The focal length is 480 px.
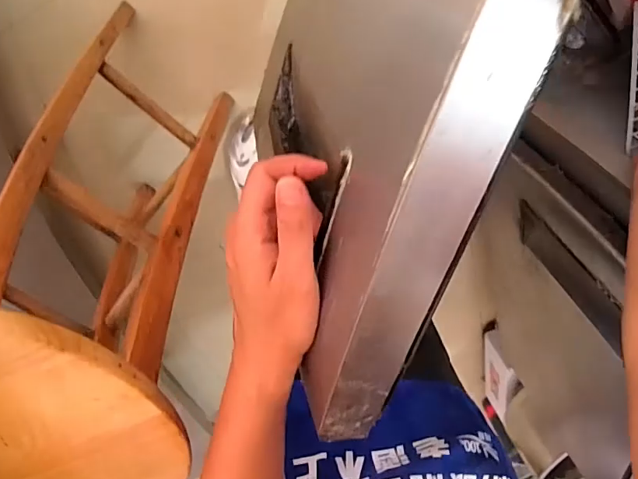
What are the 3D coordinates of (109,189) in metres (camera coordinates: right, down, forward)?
(-0.432, -0.098, 0.897)

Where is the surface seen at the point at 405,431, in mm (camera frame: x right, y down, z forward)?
(101, 246, 570)

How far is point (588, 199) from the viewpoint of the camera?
23.16 inches

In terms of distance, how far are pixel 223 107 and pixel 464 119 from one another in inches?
27.13

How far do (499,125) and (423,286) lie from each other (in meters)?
0.095

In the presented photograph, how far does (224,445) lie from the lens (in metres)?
0.324

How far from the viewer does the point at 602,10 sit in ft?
1.853

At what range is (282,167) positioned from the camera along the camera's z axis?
0.320m

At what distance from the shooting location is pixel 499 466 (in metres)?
0.533

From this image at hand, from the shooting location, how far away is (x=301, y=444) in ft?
1.719

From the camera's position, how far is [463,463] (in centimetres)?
51.7

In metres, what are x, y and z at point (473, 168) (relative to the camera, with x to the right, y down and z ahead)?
(0.070, -0.033, 0.209)

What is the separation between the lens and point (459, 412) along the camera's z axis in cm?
61.7

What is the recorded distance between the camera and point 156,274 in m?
0.457
